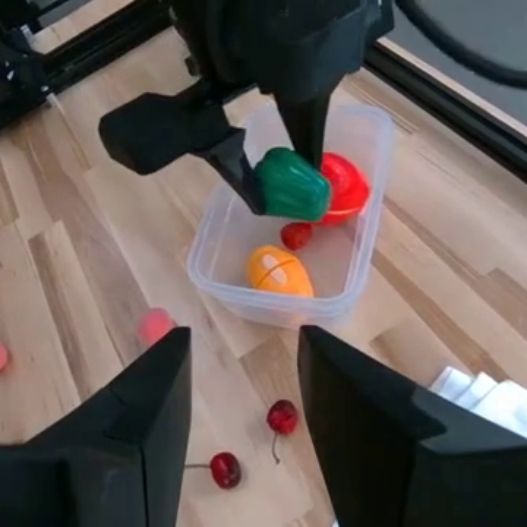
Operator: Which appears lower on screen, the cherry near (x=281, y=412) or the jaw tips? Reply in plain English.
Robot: The cherry near (x=281, y=412) is lower in the picture.
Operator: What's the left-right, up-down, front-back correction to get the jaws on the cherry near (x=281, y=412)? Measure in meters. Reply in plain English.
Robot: In the tool frame, the cherry near (x=281, y=412) is offset from the fingertips by 0.043 meters right, 0.161 meters down and 0.184 meters forward.
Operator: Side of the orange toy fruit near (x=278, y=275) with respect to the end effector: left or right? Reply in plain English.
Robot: The orange toy fruit near (x=278, y=275) lies to the gripper's right.
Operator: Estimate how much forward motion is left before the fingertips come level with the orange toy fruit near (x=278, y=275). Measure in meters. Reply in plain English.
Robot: The approach-axis offset between the TCP and the orange toy fruit near (x=278, y=275) is 0.242 meters.
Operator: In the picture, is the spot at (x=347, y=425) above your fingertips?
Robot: No.
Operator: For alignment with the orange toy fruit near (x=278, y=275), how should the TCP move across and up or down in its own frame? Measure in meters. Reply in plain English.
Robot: To center the orange toy fruit near (x=278, y=275) on the tool axis, the gripper moves 0.045 meters right and 0.080 meters down.
